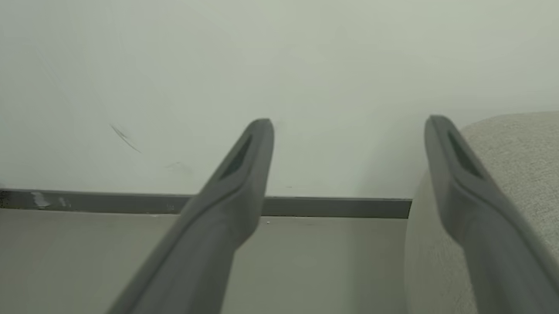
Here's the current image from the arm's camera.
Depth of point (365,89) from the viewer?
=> 0.590 m
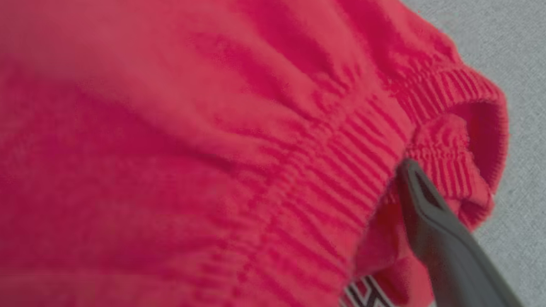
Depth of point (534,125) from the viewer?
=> 0.158 m
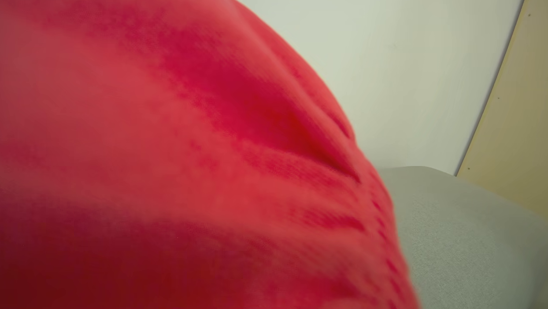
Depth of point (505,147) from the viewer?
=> 1.261 m
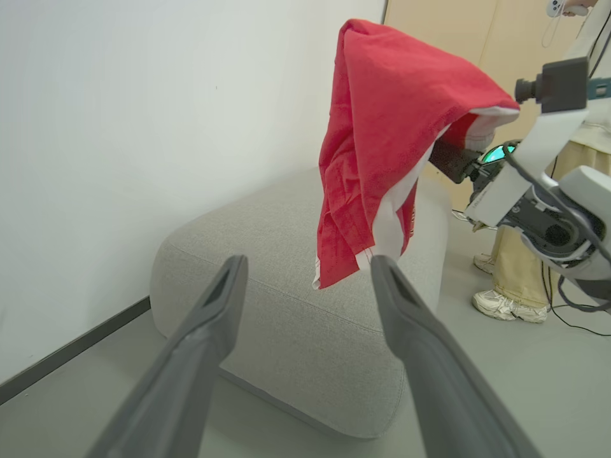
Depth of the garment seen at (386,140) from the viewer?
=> 0.196 m
